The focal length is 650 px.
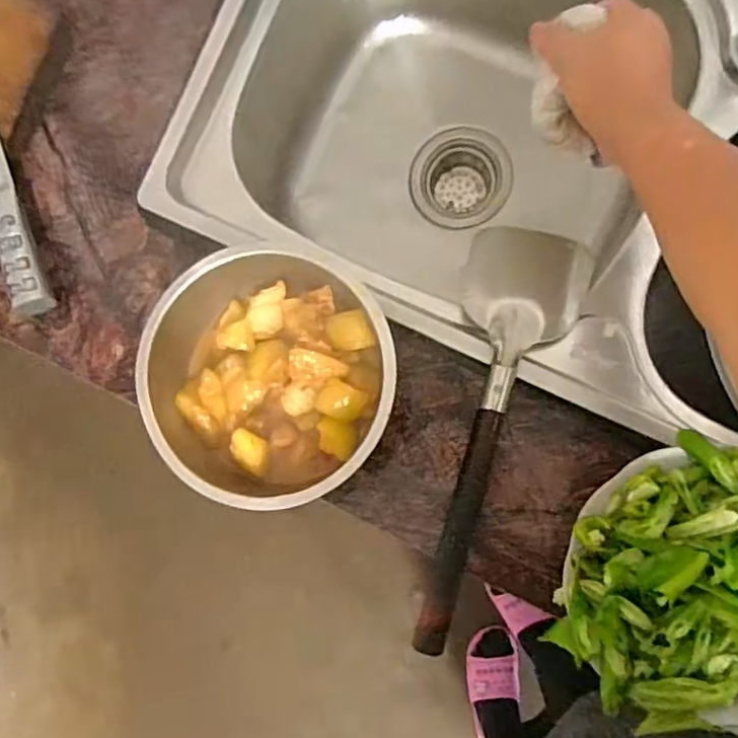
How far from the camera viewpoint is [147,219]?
1.926ft

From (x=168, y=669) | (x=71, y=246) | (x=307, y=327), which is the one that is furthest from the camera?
(x=168, y=669)

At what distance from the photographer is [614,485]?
18.39 inches

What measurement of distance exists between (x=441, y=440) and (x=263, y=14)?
0.394m

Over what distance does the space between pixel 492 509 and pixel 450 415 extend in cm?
8.4

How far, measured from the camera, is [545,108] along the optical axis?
526mm

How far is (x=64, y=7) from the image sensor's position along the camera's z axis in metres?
0.602

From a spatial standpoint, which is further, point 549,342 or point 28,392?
point 28,392

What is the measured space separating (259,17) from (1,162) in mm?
251

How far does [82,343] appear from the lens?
22.83 inches

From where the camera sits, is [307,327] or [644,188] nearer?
[644,188]

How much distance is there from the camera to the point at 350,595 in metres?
1.270

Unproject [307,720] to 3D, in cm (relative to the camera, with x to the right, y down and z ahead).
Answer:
(-12.6, 73.1, 125.4)

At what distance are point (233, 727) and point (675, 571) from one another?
1159 millimetres

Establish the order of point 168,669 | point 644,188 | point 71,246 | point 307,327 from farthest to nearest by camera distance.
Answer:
point 168,669, point 71,246, point 307,327, point 644,188

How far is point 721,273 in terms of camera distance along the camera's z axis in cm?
34.5

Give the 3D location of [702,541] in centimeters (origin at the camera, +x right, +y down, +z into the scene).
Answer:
(21.9, 11.6, 41.4)

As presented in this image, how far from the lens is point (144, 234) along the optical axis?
58.4 centimetres

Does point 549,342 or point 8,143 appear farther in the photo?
point 8,143

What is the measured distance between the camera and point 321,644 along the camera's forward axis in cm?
127.7

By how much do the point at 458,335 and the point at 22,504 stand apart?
47.74 inches

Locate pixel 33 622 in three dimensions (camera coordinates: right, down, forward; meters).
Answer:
(-0.710, 0.547, 1.322)

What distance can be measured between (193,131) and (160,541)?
951 millimetres
